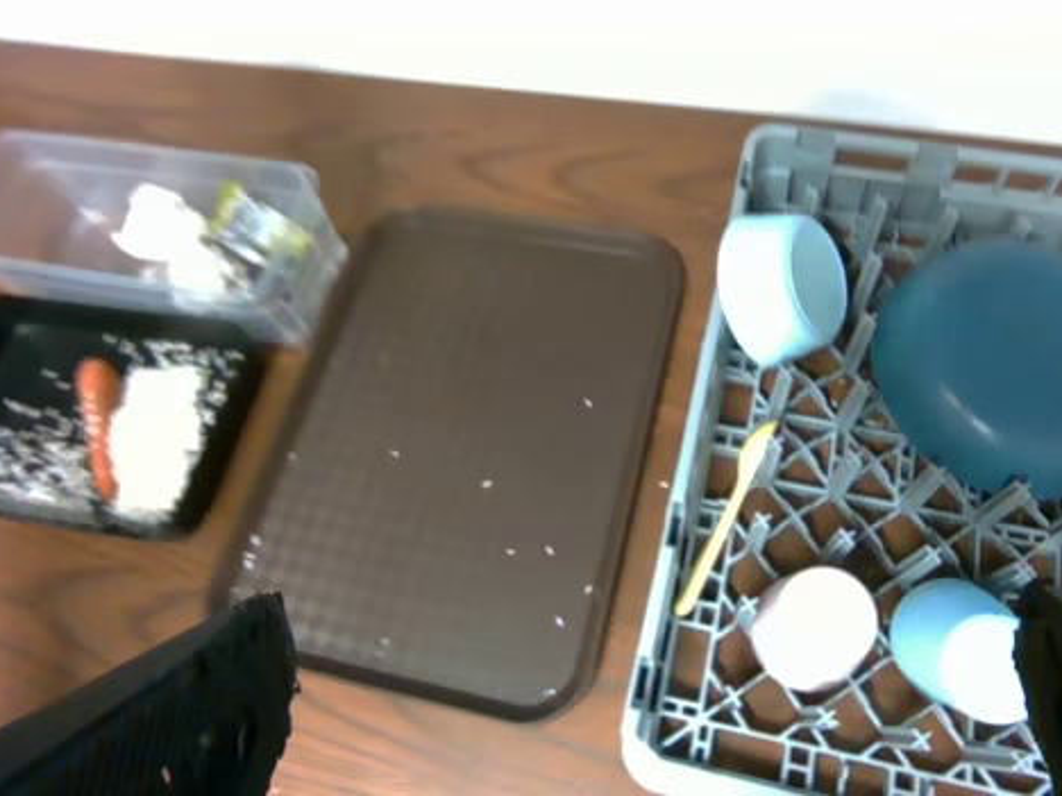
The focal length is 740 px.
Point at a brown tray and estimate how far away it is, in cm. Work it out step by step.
Pixel: (432, 534)
Edge pixels: (388, 688), (508, 217)
Size in pixels = sqrt((508 - 388)^2 + (688 - 217)^2) = 486 px
Physical size: about 41.0 cm
Depth = focal length * physical size / size in pixels = 740 * 41.0 / 486 = 62.4 cm
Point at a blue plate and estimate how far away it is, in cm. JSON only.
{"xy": [1013, 350], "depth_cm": 49.2}
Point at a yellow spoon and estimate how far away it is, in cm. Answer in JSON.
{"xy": [754, 447], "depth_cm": 54.1}
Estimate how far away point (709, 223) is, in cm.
67.9
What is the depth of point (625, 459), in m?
0.58
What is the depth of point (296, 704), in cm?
52.4
